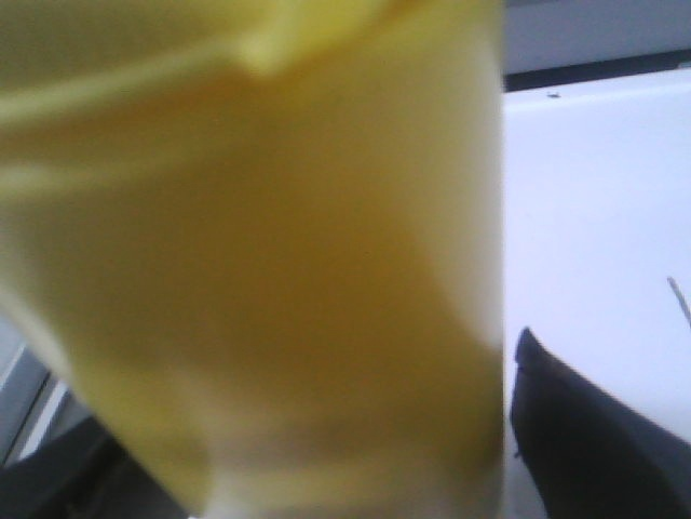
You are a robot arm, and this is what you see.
1. closest to cam between the surface at column 51, row 252 and the surface at column 635, row 452?
the surface at column 635, row 452
2. closest to cam between the surface at column 545, row 402 and the surface at column 98, row 189?
the surface at column 545, row 402
3. closest to cam between the surface at column 474, row 133 and the surface at column 263, row 143?
the surface at column 263, row 143
4. The surface at column 221, row 492 — depth?
9.8 cm
5. Let me check the distance from the surface at column 51, row 252 to the surface at column 474, row 133.
17.7 cm
